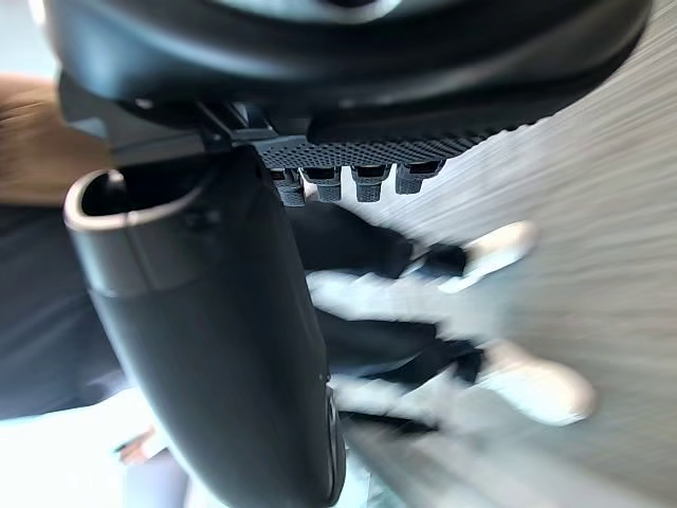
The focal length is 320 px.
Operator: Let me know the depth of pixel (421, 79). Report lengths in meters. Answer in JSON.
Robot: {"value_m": 0.049}
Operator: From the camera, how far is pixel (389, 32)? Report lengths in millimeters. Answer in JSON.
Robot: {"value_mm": 42}
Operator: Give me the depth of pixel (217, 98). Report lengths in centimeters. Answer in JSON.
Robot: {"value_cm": 5.1}
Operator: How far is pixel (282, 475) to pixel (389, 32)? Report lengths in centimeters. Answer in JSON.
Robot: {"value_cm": 8.5}
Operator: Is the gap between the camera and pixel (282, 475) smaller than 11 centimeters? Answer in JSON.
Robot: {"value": true}
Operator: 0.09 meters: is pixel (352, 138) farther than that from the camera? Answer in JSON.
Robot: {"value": false}
